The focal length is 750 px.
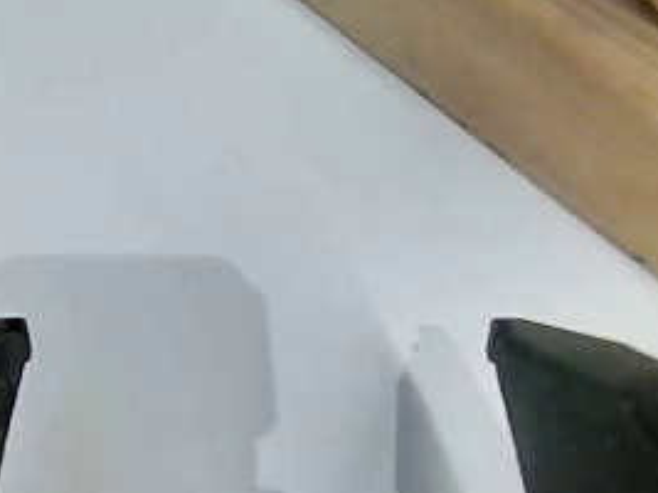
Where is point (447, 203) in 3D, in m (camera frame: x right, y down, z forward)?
(0.023, -0.008, 0.147)

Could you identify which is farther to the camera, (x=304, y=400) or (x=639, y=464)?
(x=304, y=400)

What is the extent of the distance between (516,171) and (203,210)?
0.063 metres

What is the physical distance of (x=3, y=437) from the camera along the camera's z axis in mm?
88

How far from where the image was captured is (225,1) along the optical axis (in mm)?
173

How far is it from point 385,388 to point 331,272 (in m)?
0.024

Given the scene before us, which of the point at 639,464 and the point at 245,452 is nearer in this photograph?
the point at 639,464

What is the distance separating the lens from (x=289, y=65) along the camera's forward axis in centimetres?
16.4

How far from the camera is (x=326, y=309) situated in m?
0.131

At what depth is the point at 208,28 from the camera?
0.550 ft

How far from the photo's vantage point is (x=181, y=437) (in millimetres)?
115

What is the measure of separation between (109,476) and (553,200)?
97 mm

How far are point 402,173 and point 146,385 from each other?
65 mm

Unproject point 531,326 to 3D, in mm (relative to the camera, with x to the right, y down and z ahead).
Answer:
(25, 10, 93)

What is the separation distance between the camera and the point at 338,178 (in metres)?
0.148

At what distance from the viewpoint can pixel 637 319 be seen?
13.6cm

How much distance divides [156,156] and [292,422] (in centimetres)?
6.0

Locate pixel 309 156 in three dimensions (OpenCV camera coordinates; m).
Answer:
(-0.004, -0.018, 0.150)

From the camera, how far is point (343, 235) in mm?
140

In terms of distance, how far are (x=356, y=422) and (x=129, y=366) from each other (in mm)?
38
